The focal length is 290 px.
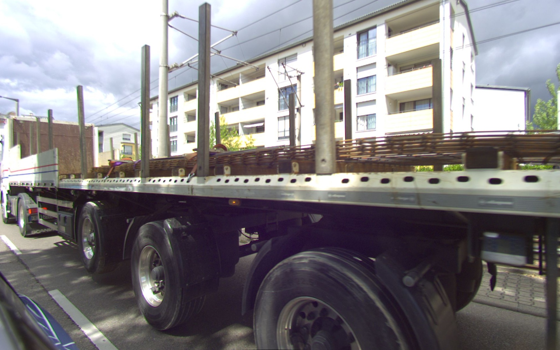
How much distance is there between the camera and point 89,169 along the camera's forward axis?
10.4m

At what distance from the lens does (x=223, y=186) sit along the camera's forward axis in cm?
233

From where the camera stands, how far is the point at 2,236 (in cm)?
823

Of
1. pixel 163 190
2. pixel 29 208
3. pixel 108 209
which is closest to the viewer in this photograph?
pixel 163 190

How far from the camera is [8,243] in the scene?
7.38 m

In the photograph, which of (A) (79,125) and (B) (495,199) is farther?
(A) (79,125)

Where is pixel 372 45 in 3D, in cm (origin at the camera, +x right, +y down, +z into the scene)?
(41, -53, 123)

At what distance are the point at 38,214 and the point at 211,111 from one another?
7.71m

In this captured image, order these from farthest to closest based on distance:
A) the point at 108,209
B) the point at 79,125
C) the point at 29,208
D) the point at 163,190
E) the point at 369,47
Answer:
the point at 79,125 → the point at 29,208 → the point at 108,209 → the point at 163,190 → the point at 369,47

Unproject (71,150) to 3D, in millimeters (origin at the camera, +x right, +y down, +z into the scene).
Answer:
(-7023, -807, 10029)

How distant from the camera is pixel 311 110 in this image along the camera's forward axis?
444 cm

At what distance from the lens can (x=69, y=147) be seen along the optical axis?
9.99m

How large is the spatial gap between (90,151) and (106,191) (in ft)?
28.1

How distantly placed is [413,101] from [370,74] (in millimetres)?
210

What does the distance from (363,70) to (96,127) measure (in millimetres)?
11717

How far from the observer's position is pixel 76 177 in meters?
4.87

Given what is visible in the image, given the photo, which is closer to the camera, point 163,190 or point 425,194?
point 425,194

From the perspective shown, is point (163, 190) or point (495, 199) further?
point (163, 190)

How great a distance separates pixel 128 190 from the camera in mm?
3030

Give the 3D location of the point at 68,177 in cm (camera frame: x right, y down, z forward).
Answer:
(-342, 5, 479)

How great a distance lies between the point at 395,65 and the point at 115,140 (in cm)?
1002

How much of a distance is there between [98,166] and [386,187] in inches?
460

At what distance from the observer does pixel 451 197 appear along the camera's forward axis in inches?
44.8
